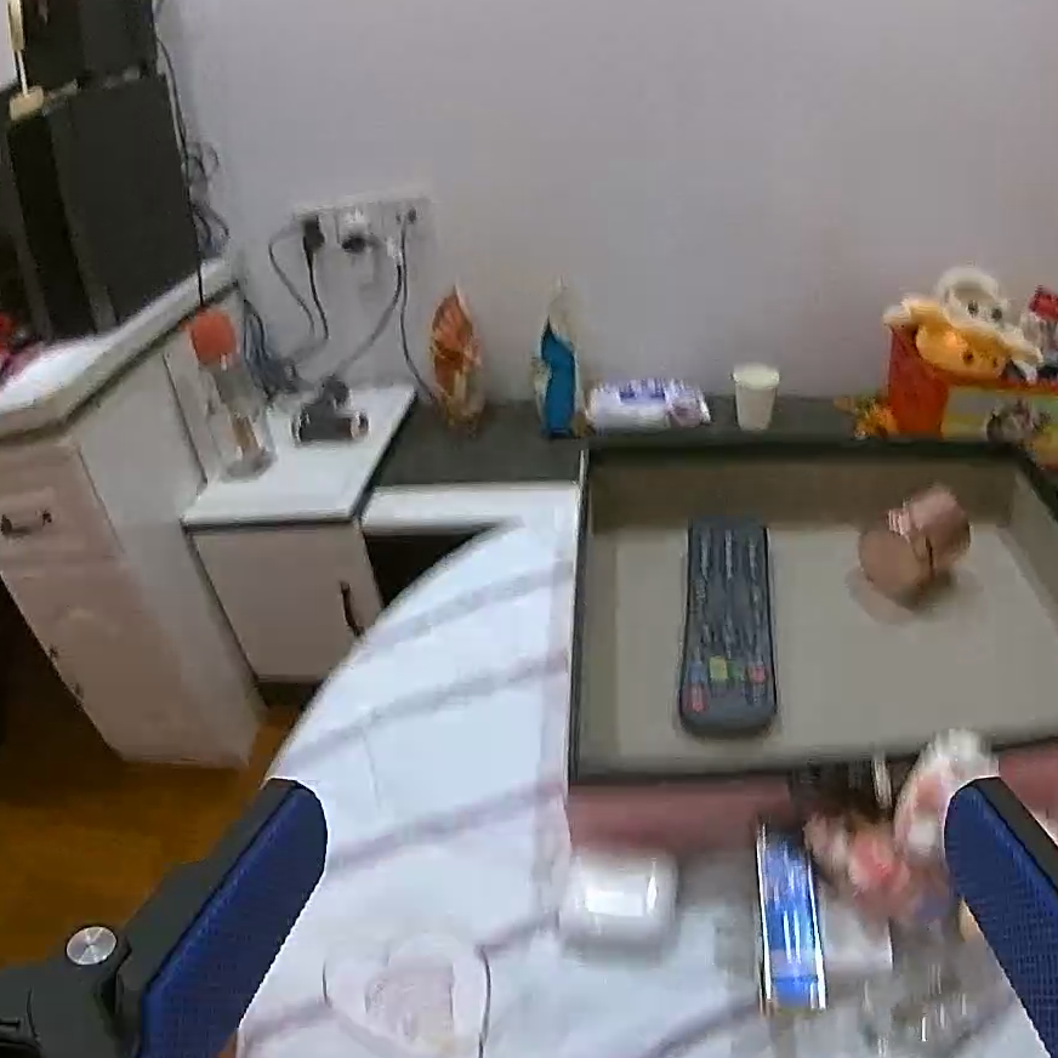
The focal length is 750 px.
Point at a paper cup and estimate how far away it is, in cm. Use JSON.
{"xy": [754, 396], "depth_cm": 115.8}
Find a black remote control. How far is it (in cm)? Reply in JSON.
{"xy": [729, 626], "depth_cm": 36.8}
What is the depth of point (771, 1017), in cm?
23.2
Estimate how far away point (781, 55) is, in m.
0.932
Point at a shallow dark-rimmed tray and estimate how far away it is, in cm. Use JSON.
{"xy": [581, 620], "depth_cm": 33.2}
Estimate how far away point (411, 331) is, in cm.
122.1
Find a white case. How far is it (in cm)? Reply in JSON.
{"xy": [620, 893], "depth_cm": 26.1}
